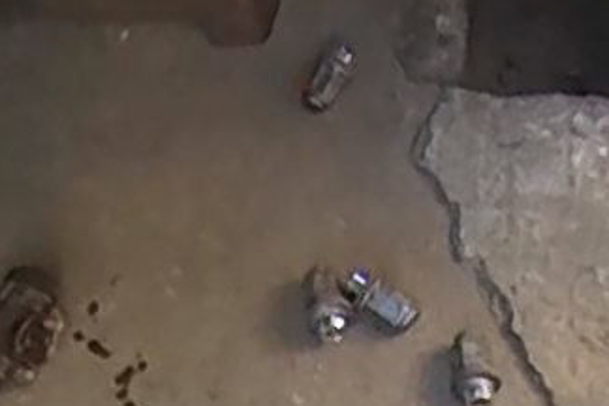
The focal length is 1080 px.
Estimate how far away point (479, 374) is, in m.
0.63
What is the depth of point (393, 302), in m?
0.65
